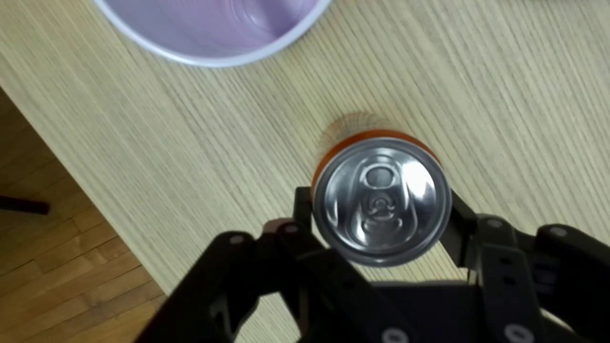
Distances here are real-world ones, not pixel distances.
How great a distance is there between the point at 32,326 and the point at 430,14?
1.53 m

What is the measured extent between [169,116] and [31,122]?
106 millimetres

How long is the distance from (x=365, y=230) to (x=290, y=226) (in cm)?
3.6

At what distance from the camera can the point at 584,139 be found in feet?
0.73

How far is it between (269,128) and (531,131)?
0.560ft

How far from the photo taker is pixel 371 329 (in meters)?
0.07

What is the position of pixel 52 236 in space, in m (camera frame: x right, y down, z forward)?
(-0.790, 0.199, 1.085)

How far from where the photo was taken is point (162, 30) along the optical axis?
0.415 ft

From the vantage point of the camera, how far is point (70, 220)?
1.07 m

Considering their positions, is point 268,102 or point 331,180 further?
point 268,102

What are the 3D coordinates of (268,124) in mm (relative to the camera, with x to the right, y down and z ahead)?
(-27, -33, 238)

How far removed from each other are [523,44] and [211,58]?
0.636ft

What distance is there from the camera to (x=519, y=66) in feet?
0.71

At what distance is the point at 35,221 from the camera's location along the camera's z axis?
108.0cm

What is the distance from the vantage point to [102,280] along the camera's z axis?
3.643ft

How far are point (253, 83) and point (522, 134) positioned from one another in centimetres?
17.8

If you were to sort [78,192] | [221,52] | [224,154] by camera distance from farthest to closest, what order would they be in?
[78,192] → [224,154] → [221,52]

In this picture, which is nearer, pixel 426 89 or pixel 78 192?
pixel 426 89

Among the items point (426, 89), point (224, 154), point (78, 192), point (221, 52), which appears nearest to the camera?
point (221, 52)

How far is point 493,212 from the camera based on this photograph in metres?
0.24

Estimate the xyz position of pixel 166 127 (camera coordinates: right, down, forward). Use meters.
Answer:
(-0.099, -0.031, 0.245)

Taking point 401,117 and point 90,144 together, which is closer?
point 401,117

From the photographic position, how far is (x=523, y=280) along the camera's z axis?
0.297 feet
